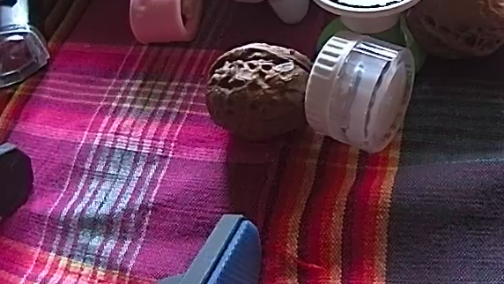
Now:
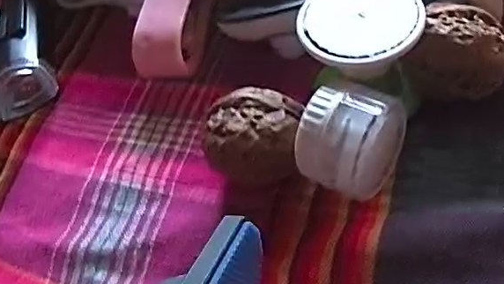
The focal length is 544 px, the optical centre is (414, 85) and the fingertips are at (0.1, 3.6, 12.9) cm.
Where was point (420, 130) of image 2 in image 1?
[425, 87]
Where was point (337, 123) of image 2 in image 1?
[349, 69]
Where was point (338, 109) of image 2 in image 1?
[350, 56]
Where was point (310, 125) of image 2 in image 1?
[322, 72]
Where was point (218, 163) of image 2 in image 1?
[223, 116]
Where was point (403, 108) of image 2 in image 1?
[412, 61]
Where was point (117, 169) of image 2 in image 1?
[112, 133]
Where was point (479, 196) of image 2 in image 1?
[488, 148]
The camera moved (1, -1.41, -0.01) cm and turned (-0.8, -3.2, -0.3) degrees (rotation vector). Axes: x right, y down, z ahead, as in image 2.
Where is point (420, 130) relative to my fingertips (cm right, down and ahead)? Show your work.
In image 1: (425, 87)
Lens distortion: small
Without the rotation = (425, 87) rotated by (0.8, 3.2, 0.3) degrees = (455, 80)
Disparity in y = 80 − 130 = -50 px
Pixels from centre = 80 − 85 = -5 px
Depth = (focal length × move down − pixels from centre × move ahead) / disparity = (544 × (-1.41) − (-5) × (-0.01)) / (-50) = (-767.04 − 0.05) / (-50) = -767.09 / (-50) = 15.3 cm
Right of the camera = (x − centre x) × depth / focal length = (420 − 414) × 15.3 / 544 = 0.2 cm
Down from the camera = (y − centre y) × depth / focal length = (130 − 85) × 15.3 / 544 = 1.3 cm
Offset = (right, down, depth) − fingertips = (0.2, 1.3, 15.3) − (0.1, 3.6, 12.9) = (0.1, -2.3, 2.4) cm
Between the fingers? no
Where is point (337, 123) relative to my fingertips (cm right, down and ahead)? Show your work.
In image 1: (349, 69)
Lens distortion: small
Without the rotation = (349, 69) rotated by (0.8, 3.2, 0.3) degrees = (380, 61)
Disparity in y = 61 − 123 = -62 px
Pixels from centre = 61 − 85 = -24 px
Depth = (focal length × move down − pixels from centre × move ahead) / disparity = (544 × (-1.41) − (-24) × (-0.01)) / (-62) = (-767.04 − 0.24) / (-62) = -767.28 / (-62) = 12.4 cm
Right of the camera = (x − centre x) × depth / focal length = (337 − 414) × 12.4 / 544 = -1.8 cm
Down from the camera = (y − centre y) × depth / focal length = (123 − 85) × 12.4 / 544 = 0.9 cm
Offset = (right, down, depth) − fingertips = (-1.8, 0.9, 12.4) − (0.1, 3.6, 12.9) = (-1.9, -2.7, -0.5) cm
Between the fingers? no
